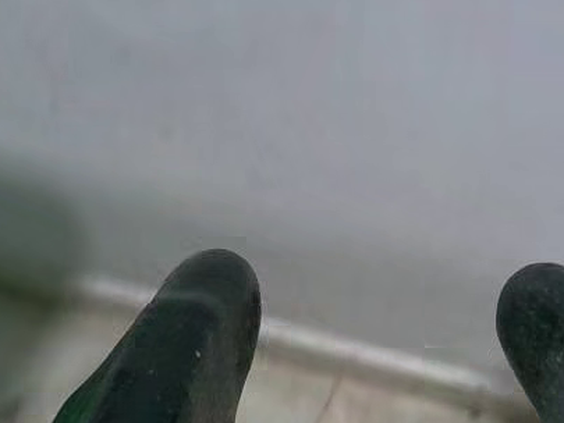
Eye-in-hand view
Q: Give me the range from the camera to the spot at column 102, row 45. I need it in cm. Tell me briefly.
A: The camera is separated from the spot at column 102, row 45 by 37.0cm.
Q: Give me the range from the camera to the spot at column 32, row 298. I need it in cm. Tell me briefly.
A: The camera is separated from the spot at column 32, row 298 by 89.8cm.
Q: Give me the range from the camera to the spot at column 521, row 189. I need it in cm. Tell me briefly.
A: The camera is separated from the spot at column 521, row 189 by 35.2cm.
